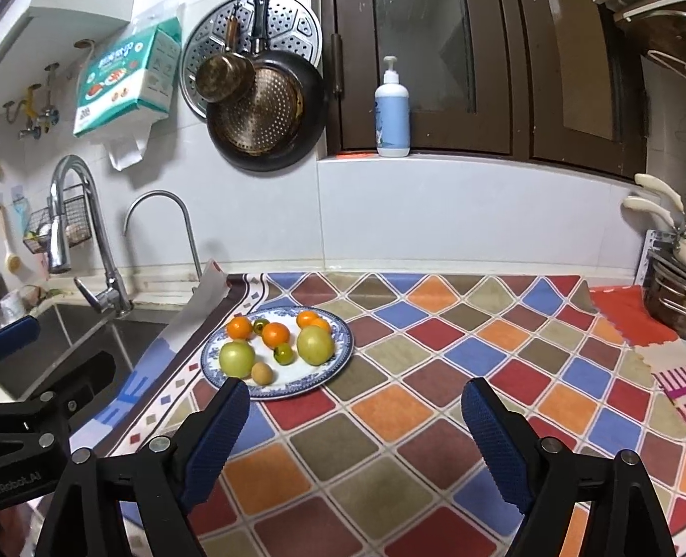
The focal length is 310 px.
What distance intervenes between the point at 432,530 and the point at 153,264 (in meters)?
0.76

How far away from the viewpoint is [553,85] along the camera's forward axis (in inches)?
17.02

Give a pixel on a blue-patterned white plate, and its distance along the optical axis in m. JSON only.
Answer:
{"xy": [341, 355], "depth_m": 0.396}

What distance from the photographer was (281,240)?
59.0cm

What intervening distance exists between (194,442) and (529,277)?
59.5 centimetres

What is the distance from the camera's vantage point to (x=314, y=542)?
181 mm

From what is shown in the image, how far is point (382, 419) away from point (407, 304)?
26.0 centimetres

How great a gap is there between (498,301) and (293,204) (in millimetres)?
414

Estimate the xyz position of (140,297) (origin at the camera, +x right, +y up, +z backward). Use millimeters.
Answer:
(-505, -40, -651)

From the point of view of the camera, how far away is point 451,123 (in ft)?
1.69

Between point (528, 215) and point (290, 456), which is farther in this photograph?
point (528, 215)

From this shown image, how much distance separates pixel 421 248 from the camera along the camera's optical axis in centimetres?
55.7

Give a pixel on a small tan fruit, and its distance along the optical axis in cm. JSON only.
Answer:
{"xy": [262, 372], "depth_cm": 35.7}

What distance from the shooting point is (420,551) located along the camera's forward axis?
0.542 ft

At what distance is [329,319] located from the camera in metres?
0.48

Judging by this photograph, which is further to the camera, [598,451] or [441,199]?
[441,199]

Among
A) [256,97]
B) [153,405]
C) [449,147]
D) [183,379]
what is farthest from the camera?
[449,147]

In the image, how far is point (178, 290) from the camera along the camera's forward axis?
0.65m

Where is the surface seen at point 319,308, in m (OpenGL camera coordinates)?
(-0.039, -0.050, -0.512)
